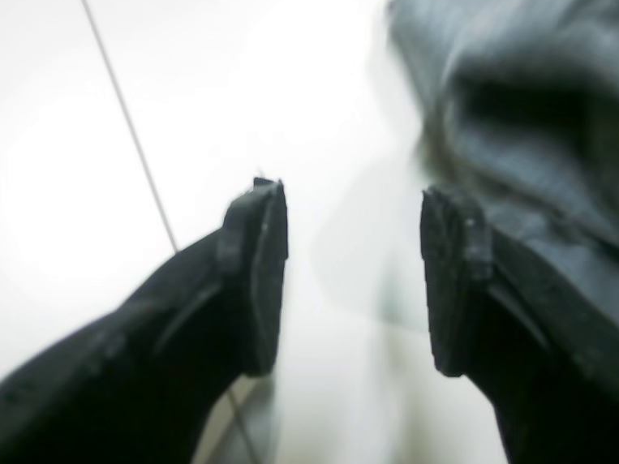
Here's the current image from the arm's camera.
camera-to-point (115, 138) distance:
5.8 inches.
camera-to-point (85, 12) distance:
5.9 inches.
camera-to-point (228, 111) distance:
6.3 inches.
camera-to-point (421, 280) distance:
6.7 inches.
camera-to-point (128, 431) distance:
2.6 inches.
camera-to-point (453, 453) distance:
6.4 inches.
